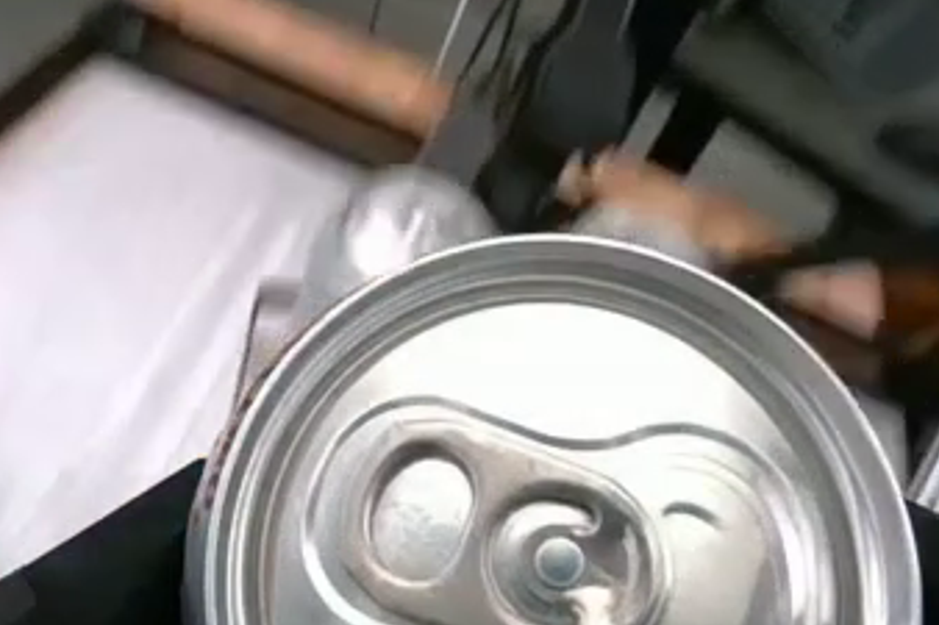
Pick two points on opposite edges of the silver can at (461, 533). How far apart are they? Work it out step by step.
Real span ≈ 5.6 cm
Opposite edges: (193, 533), (909, 533)
Span in pixels = 909 - 193 = 716 px
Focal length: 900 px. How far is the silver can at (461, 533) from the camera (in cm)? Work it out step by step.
Distance = focal length * real span / span in pixels = 900 * 5.6 / 716 = 7.0 cm
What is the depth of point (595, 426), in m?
0.07
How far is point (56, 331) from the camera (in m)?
0.56
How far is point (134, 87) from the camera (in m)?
0.72
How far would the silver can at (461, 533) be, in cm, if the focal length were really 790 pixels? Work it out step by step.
Distance = focal length * real span / span in pixels = 790 * 5.6 / 716 = 6.2 cm
